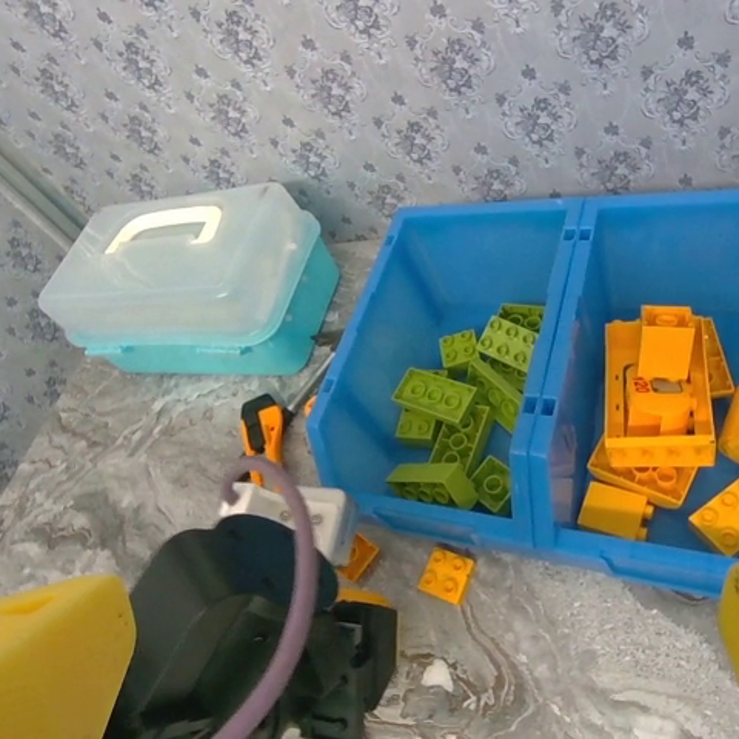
- aligned with the blue bin at x=453, y=262 within 30 mm? (Y/N)
- N.
- Check whether the green lego at x=442, y=484 lies right of the TCP. (Y/N)
- Y.
- Compute the lateral displacement of the olive-green lego at x=507, y=342 from the center of the fingertips. I need it in millimeters.
- The sideways correction needed to align the end effector with the olive-green lego at x=507, y=342 is 71 mm to the right.
- how far ahead along the gripper direction is the olive-green lego at x=507, y=342
I need it in millimeters.
- The forward offset of the olive-green lego at x=507, y=342 from the gripper's fingertips along the gripper's pointing direction is 375 mm.
- What is the forward (approach-axis) distance from the jaw tips to the green lego at x=442, y=484 in millimeters?
- The forward distance from the fingertips along the gripper's pointing direction to the green lego at x=442, y=484 is 262 mm.
- Along the line the hand is pointing, how far ahead of the fingertips does the blue bin at x=453, y=262 lie in millimeters?
- The forward offset of the blue bin at x=453, y=262 from the gripper's fingertips along the gripper's pointing direction is 431 mm.
